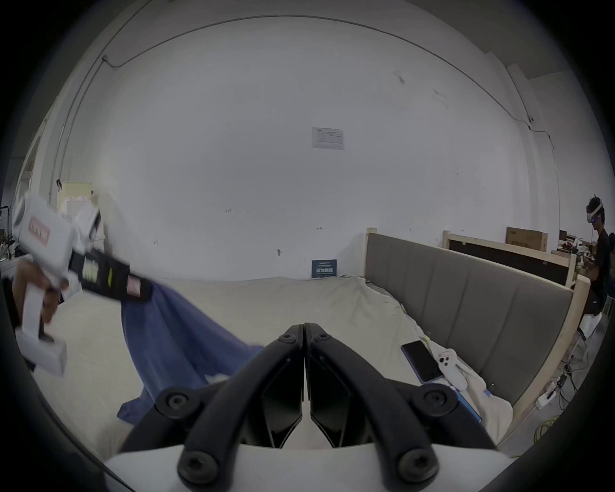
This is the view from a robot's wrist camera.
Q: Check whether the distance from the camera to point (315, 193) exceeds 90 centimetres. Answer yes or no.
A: yes
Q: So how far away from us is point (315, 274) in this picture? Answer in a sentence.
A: From the lens, point (315, 274) is about 124.8 centimetres away.
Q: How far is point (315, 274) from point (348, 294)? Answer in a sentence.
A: The distance of point (315, 274) from point (348, 294) is about 39.1 centimetres.
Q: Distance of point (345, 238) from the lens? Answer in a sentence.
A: The camera depth at point (345, 238) is 123.5 centimetres.
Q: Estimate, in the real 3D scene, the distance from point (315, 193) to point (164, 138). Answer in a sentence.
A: As the crow flies, point (315, 193) to point (164, 138) is 128.5 centimetres.
